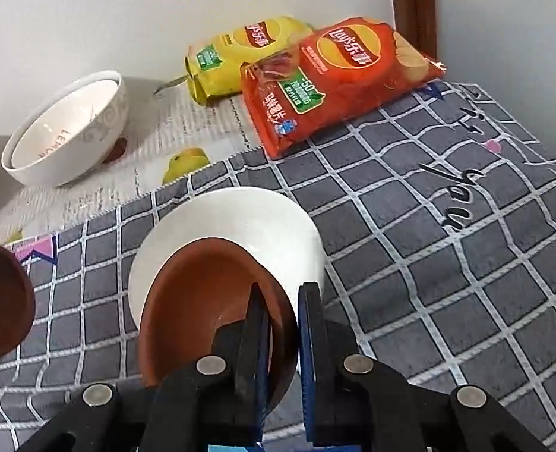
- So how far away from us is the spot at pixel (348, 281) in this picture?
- 240 millimeters
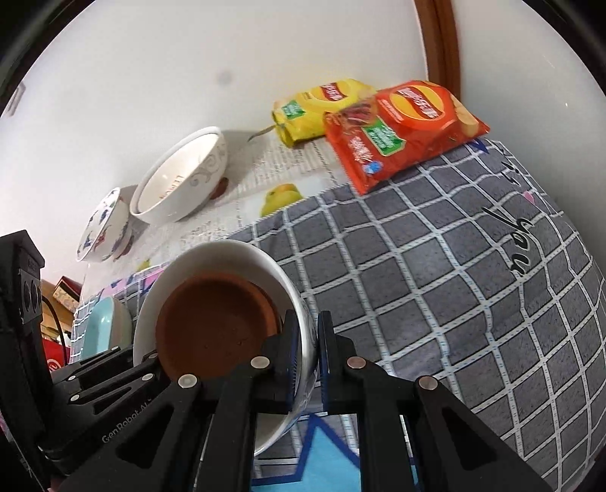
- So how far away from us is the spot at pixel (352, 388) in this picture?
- 70 millimeters
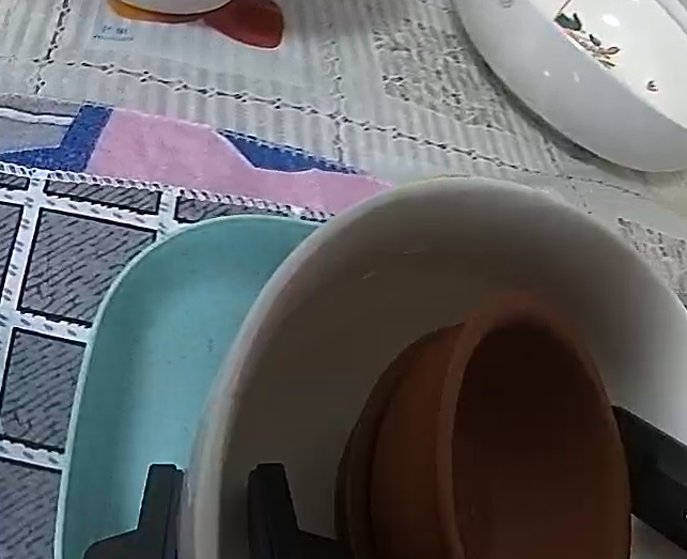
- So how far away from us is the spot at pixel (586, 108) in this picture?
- 285 millimeters
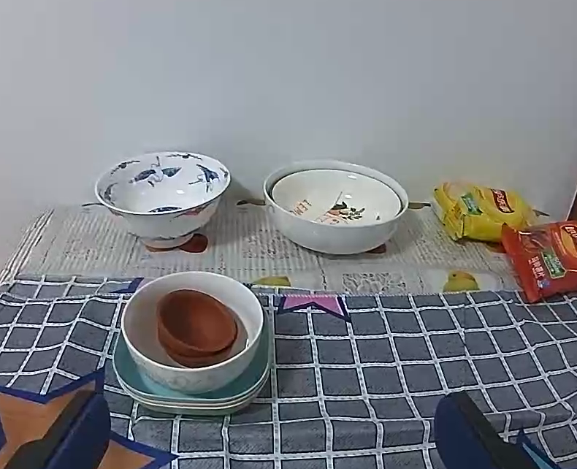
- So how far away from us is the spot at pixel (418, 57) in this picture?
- 625 millimeters
